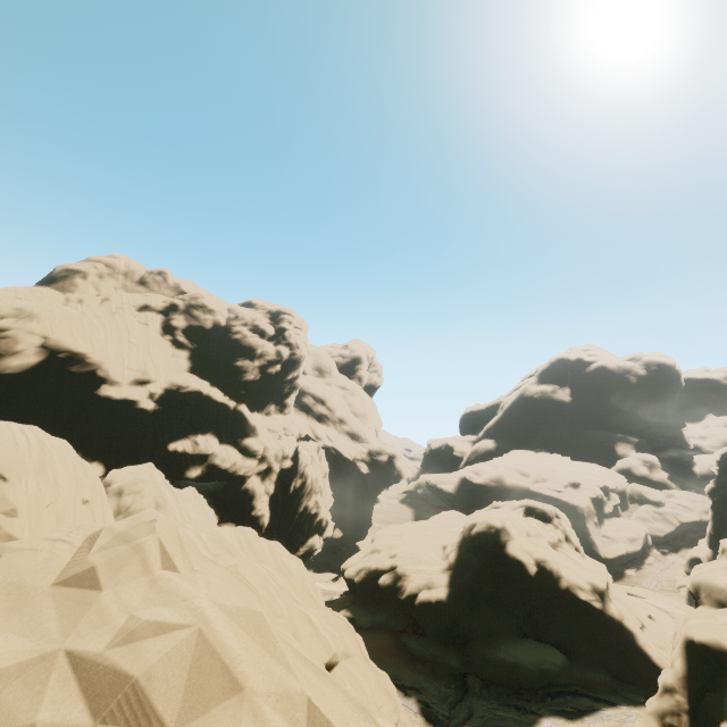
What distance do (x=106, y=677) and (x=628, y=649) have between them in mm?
39312

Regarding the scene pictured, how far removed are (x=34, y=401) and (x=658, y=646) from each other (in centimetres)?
5727

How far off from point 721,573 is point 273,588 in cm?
3206

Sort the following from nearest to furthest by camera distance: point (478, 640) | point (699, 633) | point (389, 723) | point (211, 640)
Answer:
1. point (211, 640)
2. point (389, 723)
3. point (699, 633)
4. point (478, 640)

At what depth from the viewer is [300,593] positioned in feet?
53.4

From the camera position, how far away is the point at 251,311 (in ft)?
181

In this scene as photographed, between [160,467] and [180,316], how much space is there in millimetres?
19946

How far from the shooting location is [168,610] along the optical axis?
12.1 feet

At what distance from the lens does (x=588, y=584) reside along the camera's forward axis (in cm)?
3008

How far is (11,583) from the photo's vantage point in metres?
4.07

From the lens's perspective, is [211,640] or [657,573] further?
[657,573]

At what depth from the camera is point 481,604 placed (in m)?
31.1

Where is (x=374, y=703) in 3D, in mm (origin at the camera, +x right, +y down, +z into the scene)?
(407, 12818, 13695)

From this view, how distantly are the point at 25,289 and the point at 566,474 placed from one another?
85409 millimetres

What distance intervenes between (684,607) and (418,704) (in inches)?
1539

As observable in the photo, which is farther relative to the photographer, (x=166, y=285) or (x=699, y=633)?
(x=166, y=285)

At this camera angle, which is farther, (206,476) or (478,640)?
(206,476)

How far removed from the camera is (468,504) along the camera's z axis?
7419 centimetres

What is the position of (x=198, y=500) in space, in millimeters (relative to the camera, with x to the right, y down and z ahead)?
(-15559, 12885, 34219)

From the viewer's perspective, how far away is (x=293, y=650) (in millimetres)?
4105

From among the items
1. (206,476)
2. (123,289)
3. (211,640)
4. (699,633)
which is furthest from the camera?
(123,289)

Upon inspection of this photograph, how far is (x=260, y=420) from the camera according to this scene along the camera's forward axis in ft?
152

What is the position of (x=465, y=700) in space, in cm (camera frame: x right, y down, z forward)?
(710, 2351, 2538)
